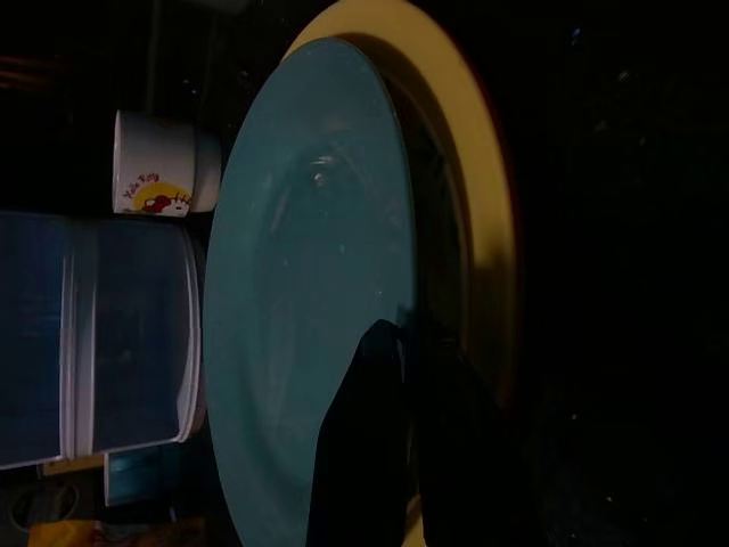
Q: From where the camera stands, is the surface at (365,222) or the teal plate @ (308,250) closer?
A: the surface at (365,222)
Q: Report the depth value at the surface at (149,168). Measure in centimetres.
A: around 35.5 cm
Q: need distance the surface at (247,130) to the teal plate @ (308,250)
Measure in centimetres.
A: around 7.0 cm
Q: The surface at (247,130) — depth? Measure in centimetres.
A: around 21.8 cm
Q: I want to know how far the surface at (297,41) is from the camera. Measure in centimetres.
A: around 18.8 cm
Q: How far is the surface at (105,407) from me, looking through this camera? Measure in centimetres.
A: around 37.6 cm
Q: Determine whether the surface at (177,530) is located at a distance greater than 60 cm from the camera.
A: no
Q: Find the distance between the surface at (7,258) and the camera. Measure in centimetres.
A: around 38.0 cm
